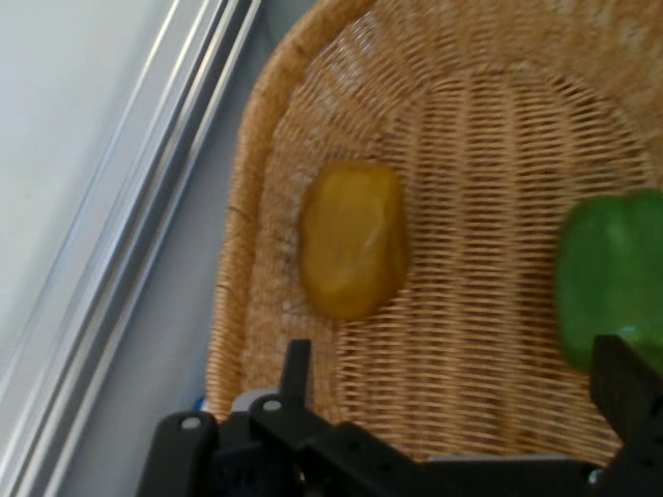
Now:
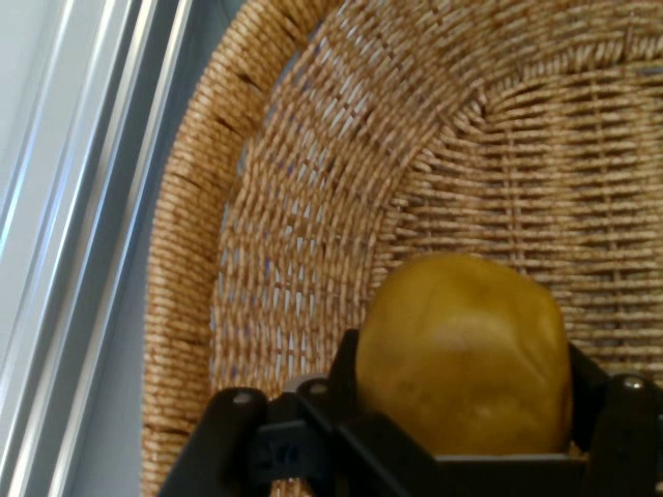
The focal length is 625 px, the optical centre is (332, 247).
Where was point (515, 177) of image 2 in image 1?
[438, 127]
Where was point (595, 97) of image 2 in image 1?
[486, 89]
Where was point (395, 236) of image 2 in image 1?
[369, 155]
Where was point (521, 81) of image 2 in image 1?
[449, 77]
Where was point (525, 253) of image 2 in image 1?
[439, 168]
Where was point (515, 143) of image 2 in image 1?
[441, 109]
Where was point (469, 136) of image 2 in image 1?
[417, 104]
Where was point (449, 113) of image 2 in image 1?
[408, 91]
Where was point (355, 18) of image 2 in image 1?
[362, 29]
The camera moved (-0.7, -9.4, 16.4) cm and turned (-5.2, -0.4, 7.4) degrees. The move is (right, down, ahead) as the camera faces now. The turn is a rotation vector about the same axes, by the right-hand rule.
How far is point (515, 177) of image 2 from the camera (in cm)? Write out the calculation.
In image 1: (438, 127)
Lens distortion: small
With the camera's turn undone = (438, 127) rotated by (5.2, 0.4, -7.4) degrees = (425, 54)
Shift in y = 54 - 177 = -123 px
Pixels from centre = 54 - 247 = -193 px
Depth = (focal length * move down - pixels from centre * move ahead) / shift = (625 * (-9.4) - (-193) * 16.4) / (-123) = (-5875 - (-3165.2)) / (-123) = -2709.8 / (-123) = 22.0 cm
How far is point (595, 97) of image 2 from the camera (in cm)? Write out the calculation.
In image 1: (486, 89)
Lens distortion: small
With the camera's turn undone = (486, 89) rotated by (5.2, 0.4, -7.4) degrees = (469, 7)
Shift in x = 469 - 595 = -126 px
Pixels from centre = 469 - 332 = 137 px
Depth = (focal length * move right - pixels from centre * move ahead) / shift = (625 * (-0.7) - 137 * 16.4) / (-126) = (-437.5 - 2246.8) / (-126) = -2684.3 / (-126) = 21.3 cm
